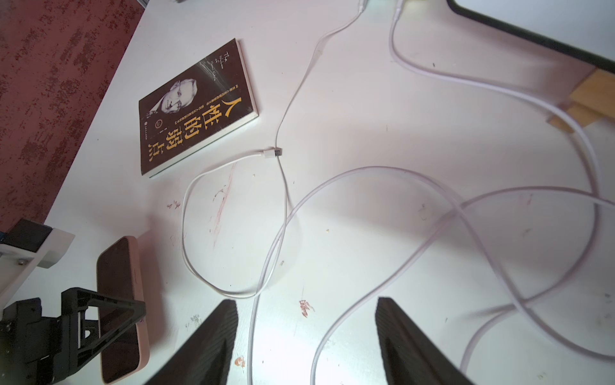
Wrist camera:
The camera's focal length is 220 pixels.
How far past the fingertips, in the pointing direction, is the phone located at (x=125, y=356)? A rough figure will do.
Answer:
7 cm
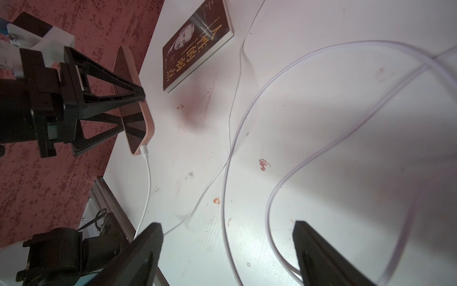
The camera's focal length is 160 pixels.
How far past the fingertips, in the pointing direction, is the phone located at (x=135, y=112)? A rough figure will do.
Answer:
15 cm
